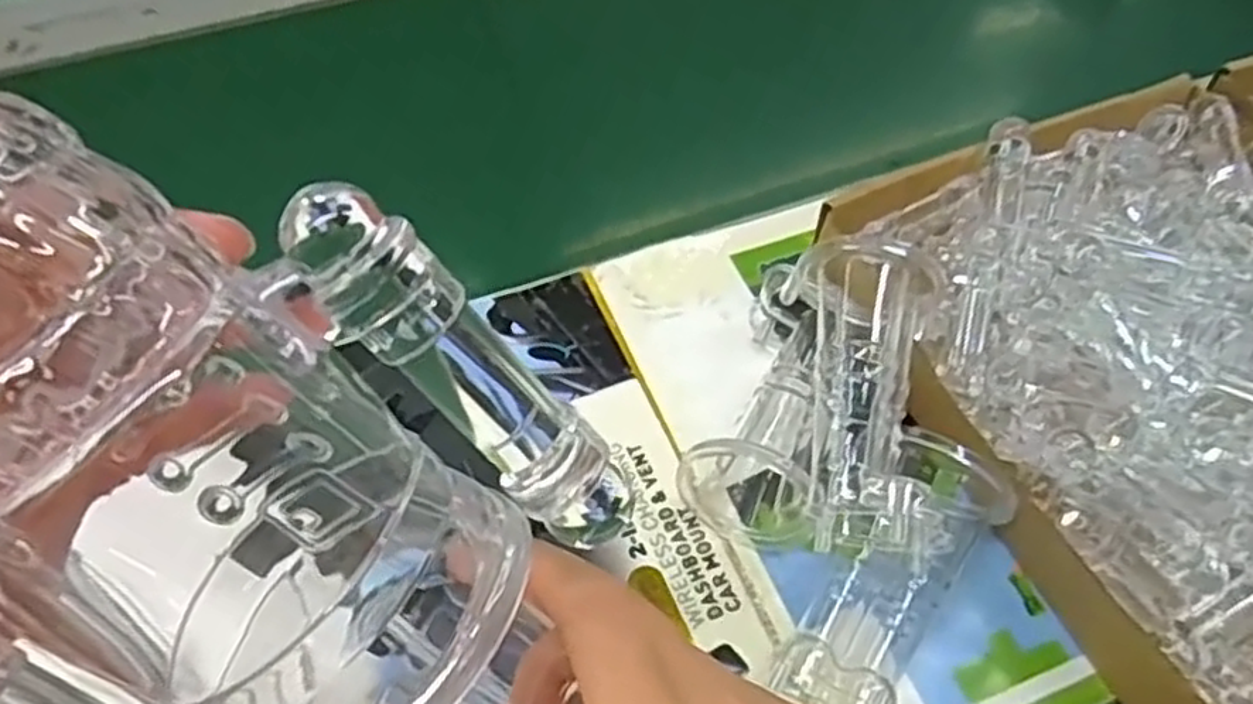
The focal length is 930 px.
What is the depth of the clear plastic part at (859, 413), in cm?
42.9
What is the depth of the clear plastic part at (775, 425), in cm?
45.7
